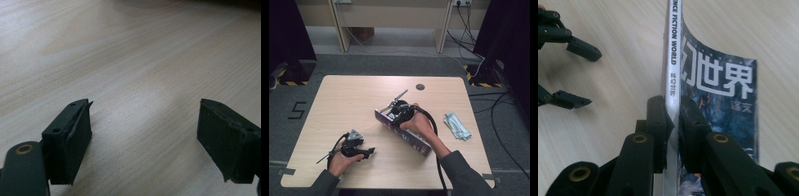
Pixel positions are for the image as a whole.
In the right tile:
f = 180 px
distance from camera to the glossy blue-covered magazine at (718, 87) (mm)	225
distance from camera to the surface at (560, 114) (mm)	219
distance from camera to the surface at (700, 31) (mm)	250
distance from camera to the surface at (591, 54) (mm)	221
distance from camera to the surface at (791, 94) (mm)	231
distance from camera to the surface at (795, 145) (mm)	217
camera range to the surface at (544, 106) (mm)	221
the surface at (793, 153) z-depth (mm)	215
